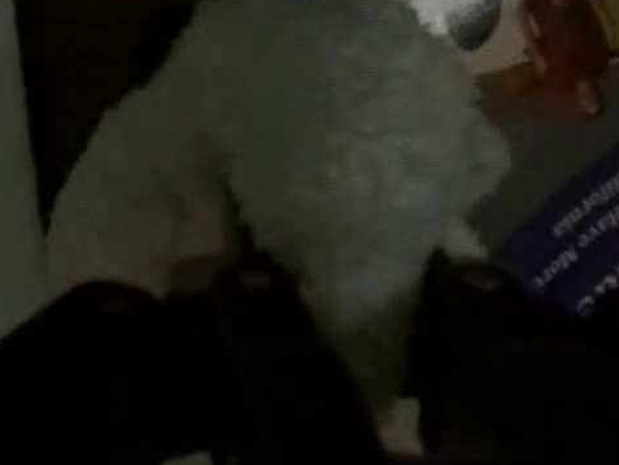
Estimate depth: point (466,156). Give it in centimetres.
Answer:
15.7
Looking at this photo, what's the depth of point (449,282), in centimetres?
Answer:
13.5
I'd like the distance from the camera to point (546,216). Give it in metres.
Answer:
0.285
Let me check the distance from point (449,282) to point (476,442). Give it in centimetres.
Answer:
2.6
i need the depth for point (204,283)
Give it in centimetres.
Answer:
14.4
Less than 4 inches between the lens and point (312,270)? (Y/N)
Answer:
N.
